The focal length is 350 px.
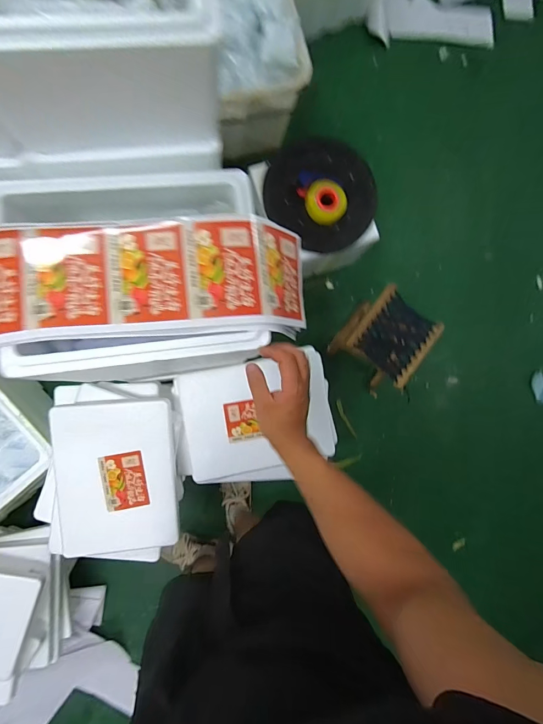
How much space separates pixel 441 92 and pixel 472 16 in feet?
1.193

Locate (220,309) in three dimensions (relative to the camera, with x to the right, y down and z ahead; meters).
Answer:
(-0.068, -0.069, 0.476)

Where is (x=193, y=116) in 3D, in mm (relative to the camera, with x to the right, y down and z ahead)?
(-101, -318, 470)

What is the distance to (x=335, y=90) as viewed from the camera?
1.614m

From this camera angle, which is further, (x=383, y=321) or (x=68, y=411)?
(x=383, y=321)

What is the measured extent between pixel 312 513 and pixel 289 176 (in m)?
1.049

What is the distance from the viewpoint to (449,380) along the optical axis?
5.033 ft

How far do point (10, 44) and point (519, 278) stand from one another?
71.04 inches

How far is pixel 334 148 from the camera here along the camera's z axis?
1.213 m

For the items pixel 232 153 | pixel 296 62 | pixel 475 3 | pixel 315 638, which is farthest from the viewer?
pixel 475 3

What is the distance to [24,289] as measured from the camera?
439 millimetres

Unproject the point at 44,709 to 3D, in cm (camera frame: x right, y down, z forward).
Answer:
(-78.1, 119.7, 115.8)

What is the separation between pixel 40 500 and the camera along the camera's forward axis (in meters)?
0.841

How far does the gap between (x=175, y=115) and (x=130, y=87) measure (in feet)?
0.187

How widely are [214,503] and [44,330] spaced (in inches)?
41.23

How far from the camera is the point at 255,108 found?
123.4 centimetres

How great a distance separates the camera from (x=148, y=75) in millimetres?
436

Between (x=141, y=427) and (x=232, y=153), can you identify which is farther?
(x=232, y=153)

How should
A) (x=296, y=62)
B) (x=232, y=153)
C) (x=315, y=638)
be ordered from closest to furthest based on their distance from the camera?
(x=315, y=638), (x=296, y=62), (x=232, y=153)

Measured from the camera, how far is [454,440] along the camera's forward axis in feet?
5.145

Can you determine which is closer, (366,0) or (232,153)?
(232,153)

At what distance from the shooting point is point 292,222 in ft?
3.846

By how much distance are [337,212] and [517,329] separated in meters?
1.076
